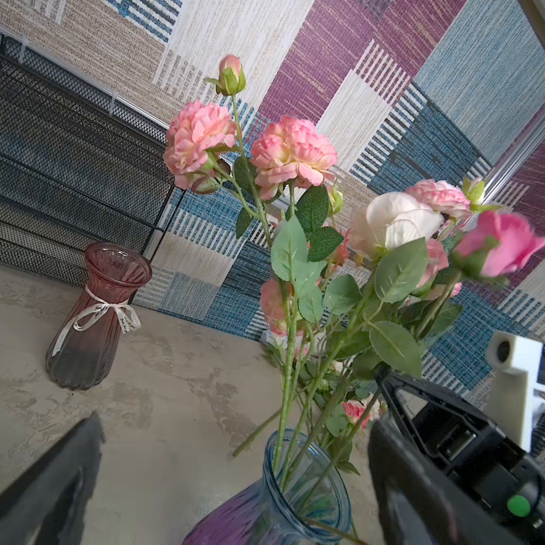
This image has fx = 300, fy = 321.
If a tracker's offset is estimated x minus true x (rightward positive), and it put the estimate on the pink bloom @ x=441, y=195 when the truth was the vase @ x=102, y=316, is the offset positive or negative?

positive

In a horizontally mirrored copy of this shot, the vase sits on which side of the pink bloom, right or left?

right

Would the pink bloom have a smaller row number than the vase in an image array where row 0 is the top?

yes

